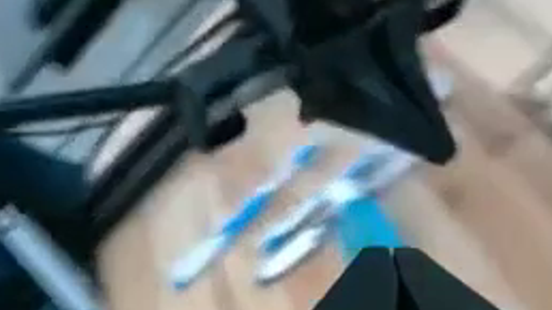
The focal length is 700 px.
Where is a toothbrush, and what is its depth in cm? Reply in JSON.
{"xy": [212, 246], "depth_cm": 59.3}
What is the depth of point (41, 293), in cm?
75.2
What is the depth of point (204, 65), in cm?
30.8
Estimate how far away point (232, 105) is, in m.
0.334
